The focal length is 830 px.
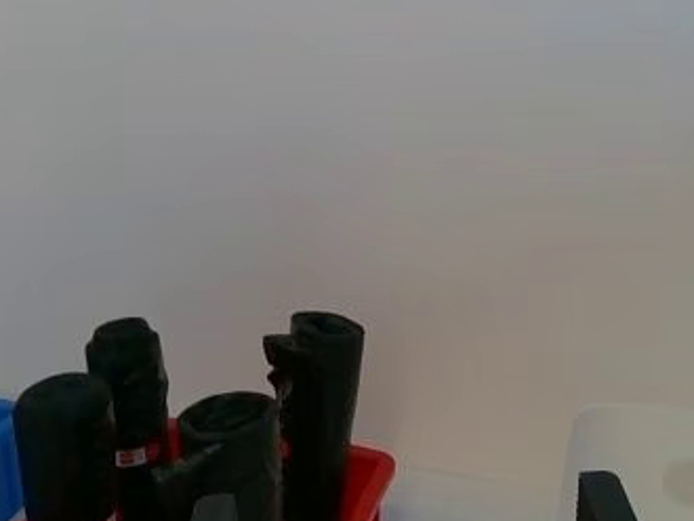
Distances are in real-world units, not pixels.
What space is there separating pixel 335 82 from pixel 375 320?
17.0 centimetres

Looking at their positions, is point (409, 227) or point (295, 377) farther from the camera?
point (409, 227)

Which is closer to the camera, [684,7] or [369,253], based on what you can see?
[684,7]

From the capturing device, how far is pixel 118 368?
0.452m

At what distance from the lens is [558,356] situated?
21.97 inches

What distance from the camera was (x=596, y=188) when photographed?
1.683 ft

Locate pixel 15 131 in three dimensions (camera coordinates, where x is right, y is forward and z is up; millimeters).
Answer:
(-253, 645, 99)

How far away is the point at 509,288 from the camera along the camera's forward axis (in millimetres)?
554

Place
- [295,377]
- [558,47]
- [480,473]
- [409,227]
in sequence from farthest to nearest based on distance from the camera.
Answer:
[480,473]
[409,227]
[558,47]
[295,377]

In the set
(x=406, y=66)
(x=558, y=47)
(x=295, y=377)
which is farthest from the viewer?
(x=406, y=66)

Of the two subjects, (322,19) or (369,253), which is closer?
(322,19)

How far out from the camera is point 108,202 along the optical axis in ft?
2.100

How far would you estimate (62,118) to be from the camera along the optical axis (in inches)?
24.75

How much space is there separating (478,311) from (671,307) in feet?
0.416

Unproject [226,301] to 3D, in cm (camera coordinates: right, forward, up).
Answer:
(-9.1, 63.5, -3.1)

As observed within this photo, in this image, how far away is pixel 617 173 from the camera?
0.505 m

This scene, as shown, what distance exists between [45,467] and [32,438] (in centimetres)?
1.5

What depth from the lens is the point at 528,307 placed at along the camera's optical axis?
1.818 feet

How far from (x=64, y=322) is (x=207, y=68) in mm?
256

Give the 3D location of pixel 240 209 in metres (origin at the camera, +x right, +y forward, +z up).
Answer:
(-0.076, 0.605, 0.037)

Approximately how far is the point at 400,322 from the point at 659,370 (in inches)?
7.03

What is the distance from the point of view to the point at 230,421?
36.9cm

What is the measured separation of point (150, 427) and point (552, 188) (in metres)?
0.283
